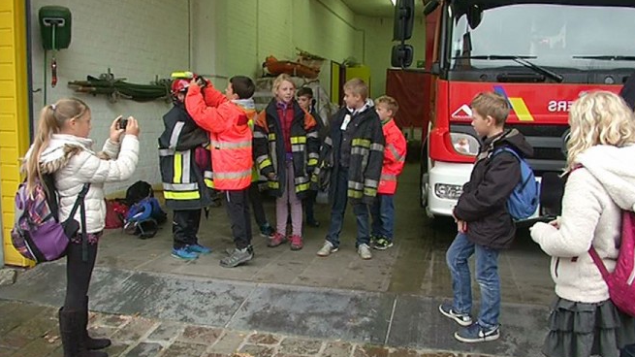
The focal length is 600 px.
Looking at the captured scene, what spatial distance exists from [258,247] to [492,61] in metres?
2.84

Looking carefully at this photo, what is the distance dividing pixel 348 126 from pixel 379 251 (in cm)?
133

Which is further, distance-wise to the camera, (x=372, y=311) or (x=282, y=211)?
(x=282, y=211)

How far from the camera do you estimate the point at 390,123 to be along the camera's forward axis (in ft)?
19.7

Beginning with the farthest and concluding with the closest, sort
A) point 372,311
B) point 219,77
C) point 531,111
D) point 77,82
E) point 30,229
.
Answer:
point 219,77 → point 77,82 → point 531,111 → point 372,311 → point 30,229

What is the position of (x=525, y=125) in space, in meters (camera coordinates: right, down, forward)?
(1.82, -0.46, 5.26)

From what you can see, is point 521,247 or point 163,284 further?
point 521,247

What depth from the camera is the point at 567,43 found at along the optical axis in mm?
5368

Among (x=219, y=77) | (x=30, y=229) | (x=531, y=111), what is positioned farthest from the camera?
(x=219, y=77)

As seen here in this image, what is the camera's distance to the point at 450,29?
18.7 feet

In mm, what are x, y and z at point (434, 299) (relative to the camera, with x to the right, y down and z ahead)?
(885, 910, 4533)

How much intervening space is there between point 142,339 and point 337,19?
15805 millimetres

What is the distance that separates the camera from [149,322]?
427cm

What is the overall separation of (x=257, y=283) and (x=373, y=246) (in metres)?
1.68

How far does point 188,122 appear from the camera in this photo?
213 inches

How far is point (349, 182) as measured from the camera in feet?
18.1

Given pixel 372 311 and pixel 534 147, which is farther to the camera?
pixel 534 147

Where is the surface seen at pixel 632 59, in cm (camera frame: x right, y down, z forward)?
(275, -104, 528)

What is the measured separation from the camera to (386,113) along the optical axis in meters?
5.94

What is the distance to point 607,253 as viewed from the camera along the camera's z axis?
2579mm

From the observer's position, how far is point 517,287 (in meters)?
4.83

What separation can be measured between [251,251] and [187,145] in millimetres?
1113

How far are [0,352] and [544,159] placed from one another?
4458 mm
